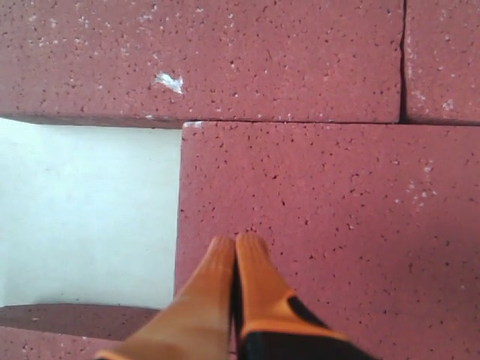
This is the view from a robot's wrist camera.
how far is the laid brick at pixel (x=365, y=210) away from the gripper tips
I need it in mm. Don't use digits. Ninety-one millimetres.
